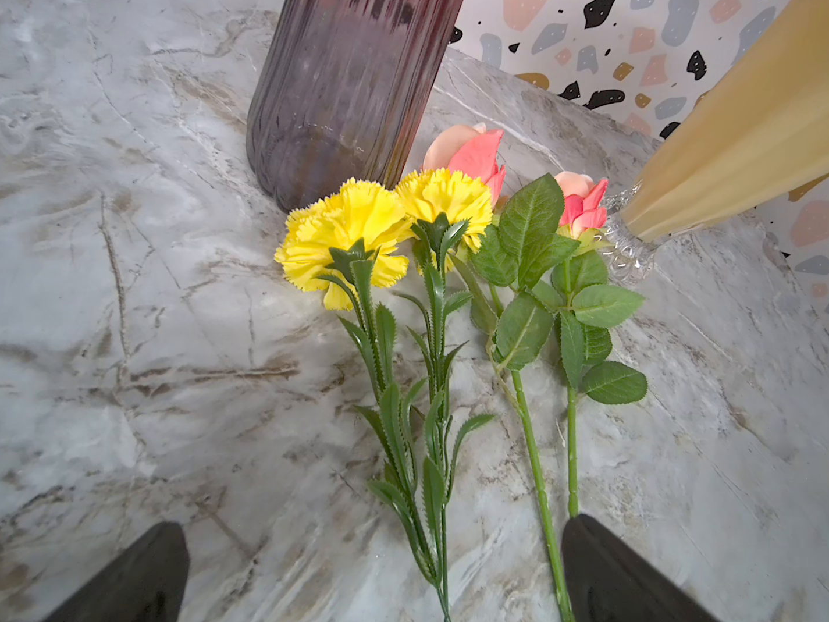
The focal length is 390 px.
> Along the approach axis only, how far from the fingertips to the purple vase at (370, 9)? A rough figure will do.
That'd be 6 in.
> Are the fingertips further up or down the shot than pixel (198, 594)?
The fingertips are further up in the shot.
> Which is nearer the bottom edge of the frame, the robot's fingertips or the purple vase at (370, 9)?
The robot's fingertips are nearer the bottom of the frame than the purple vase at (370, 9).
